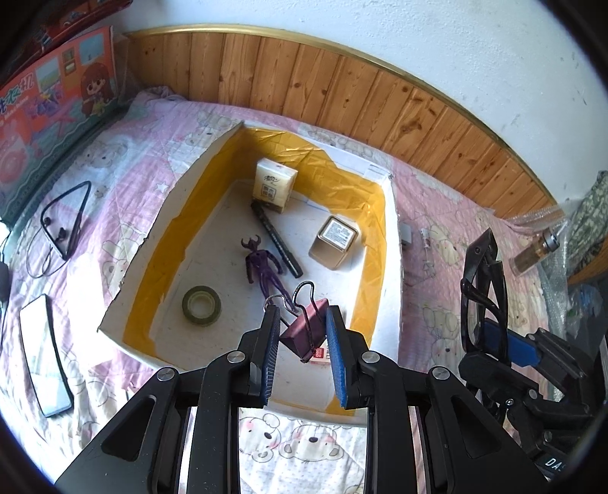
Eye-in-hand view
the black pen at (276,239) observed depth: 32 centimeters.
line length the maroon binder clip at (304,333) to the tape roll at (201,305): 18 centimeters.
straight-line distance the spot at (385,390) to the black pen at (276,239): 27 centimeters.
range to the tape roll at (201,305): 26 centimeters.
